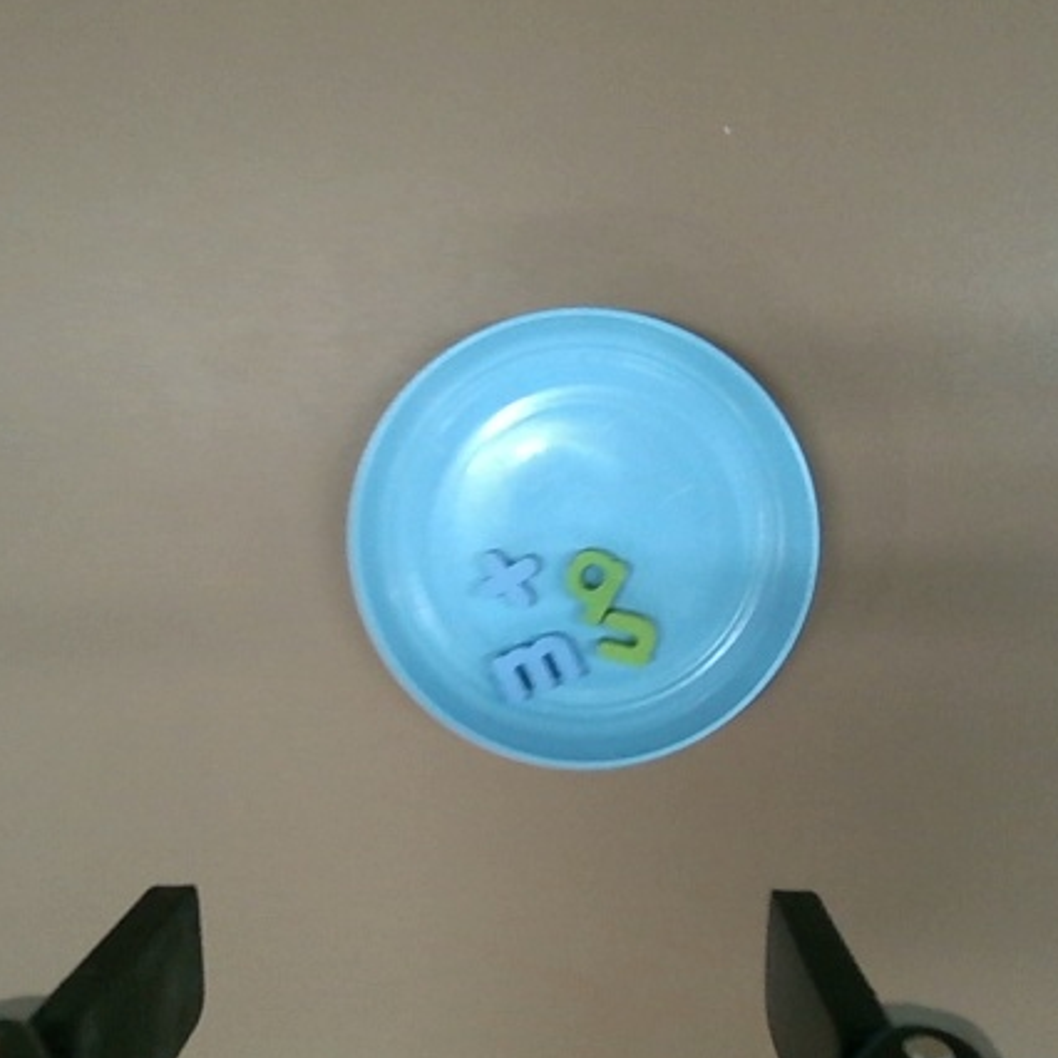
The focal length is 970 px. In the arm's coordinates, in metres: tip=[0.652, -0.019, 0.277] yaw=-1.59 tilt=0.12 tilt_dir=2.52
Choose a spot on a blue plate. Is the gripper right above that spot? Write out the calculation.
Blue plate: at (562, 396)
Where the gripper would land: (564, 603)
Gap right in the picture ≈ 0.001 m
Gap up in the picture ≈ 0.092 m
Picture right, in the arm's axes = (cos(yaw), sin(yaw)) = (cos(-1.59), sin(-1.59)) = (-0.019, -1.000)
Picture up, in the arm's axes = (-sin(yaw), cos(yaw)) = (1.000, -0.019)
Move = gap right × picture right + gap up × picture up = 0.001 × (-0.019, -1.000) + 0.092 × (1.000, -0.019) = (0.092, -0.003) m
Goal = tip + move = (0.652, -0.019) + (0.092, -0.003) = (0.744, -0.022) m
Length of the move = √(0.092² + (-0.003)²) = 0.092 m
Lined up (within 0.02 m)? 0.092 ≥ 0.02, so no
